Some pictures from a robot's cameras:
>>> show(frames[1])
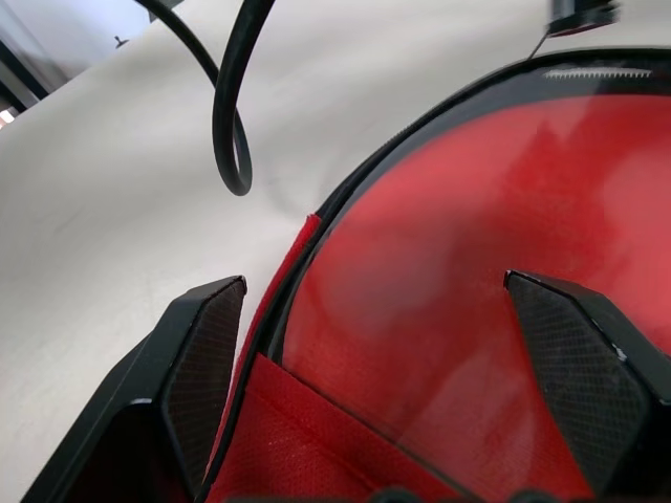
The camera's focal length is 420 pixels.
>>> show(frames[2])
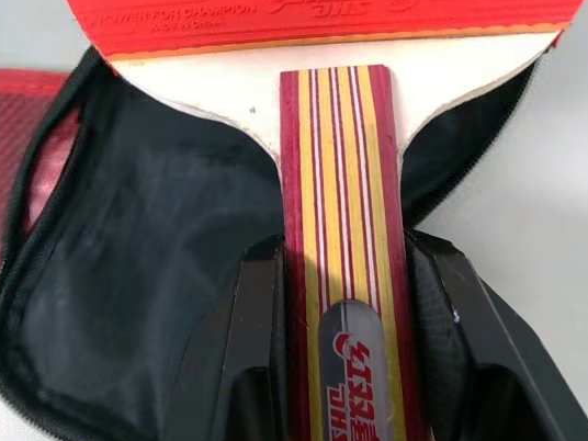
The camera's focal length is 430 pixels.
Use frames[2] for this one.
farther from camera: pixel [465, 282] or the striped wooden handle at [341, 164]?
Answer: the striped wooden handle at [341, 164]
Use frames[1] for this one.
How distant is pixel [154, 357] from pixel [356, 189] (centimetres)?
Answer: roughly 9.4 cm
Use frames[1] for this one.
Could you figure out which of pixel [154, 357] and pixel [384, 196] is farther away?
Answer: pixel [384, 196]
